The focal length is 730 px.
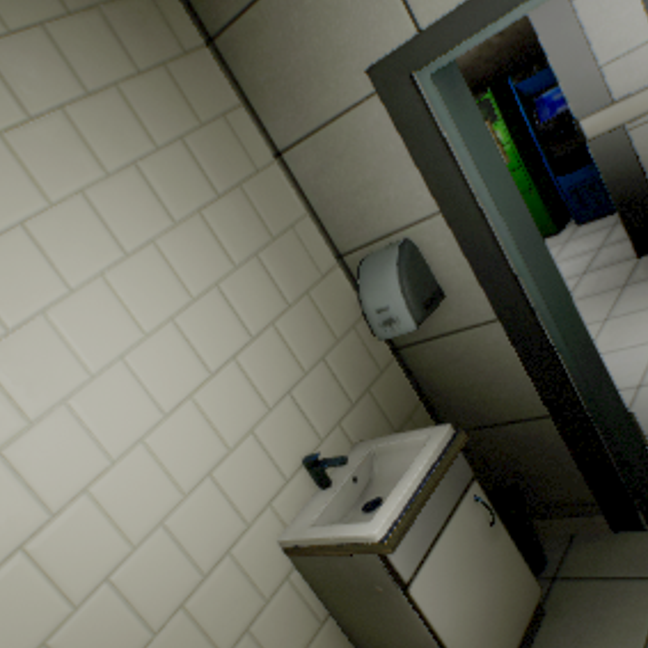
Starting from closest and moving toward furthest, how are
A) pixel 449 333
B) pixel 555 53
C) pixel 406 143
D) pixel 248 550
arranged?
1. pixel 248 550
2. pixel 406 143
3. pixel 449 333
4. pixel 555 53

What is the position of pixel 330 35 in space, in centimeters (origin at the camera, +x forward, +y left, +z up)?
(272, -3, 100)

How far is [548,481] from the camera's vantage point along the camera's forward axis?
10.6 feet

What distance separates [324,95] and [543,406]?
1520mm

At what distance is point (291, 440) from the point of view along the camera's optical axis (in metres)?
2.81

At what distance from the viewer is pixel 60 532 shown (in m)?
2.13

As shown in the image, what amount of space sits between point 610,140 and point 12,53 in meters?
4.37

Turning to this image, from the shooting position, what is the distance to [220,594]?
242 centimetres

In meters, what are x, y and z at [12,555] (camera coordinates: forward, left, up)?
(2.02, 0.87, -0.66)

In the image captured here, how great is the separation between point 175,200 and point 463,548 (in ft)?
5.42

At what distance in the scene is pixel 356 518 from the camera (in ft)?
8.81

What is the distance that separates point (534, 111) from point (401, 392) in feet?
15.8

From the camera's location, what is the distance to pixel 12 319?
2.21m

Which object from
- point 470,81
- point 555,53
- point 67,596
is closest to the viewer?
point 67,596

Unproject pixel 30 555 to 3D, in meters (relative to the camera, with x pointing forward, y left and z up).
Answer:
(2.06, 0.83, -0.67)

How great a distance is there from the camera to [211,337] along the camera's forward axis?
2.68 meters

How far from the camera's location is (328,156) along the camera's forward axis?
299 centimetres

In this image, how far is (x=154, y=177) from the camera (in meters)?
2.70

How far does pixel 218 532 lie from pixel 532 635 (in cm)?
138

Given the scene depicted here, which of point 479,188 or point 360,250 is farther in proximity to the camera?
point 360,250

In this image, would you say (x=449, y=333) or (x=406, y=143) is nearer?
(x=406, y=143)

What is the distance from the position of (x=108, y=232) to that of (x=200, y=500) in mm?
947

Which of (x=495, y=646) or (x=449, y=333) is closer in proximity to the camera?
(x=495, y=646)
